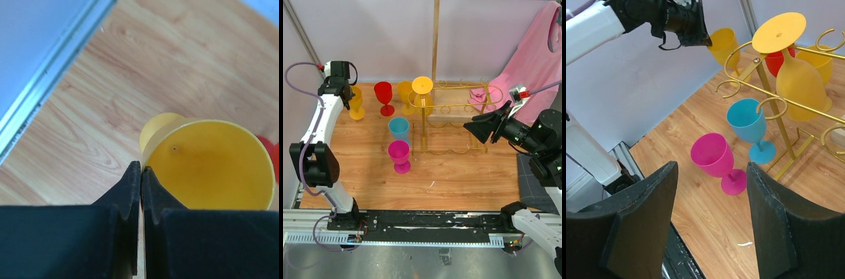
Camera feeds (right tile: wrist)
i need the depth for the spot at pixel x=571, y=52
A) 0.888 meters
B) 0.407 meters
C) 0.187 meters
B) 0.407 meters

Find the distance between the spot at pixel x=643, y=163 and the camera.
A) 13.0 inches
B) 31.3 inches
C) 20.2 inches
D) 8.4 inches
B) 31.3 inches

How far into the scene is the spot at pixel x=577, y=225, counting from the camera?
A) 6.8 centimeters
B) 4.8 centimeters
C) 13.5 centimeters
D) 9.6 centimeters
B) 4.8 centimeters

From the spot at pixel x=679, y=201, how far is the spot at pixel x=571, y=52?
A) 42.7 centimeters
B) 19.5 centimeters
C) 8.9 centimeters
A) 42.7 centimeters

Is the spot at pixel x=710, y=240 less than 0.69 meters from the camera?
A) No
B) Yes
B) Yes

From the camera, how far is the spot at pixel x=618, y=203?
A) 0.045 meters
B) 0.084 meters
B) 0.084 meters

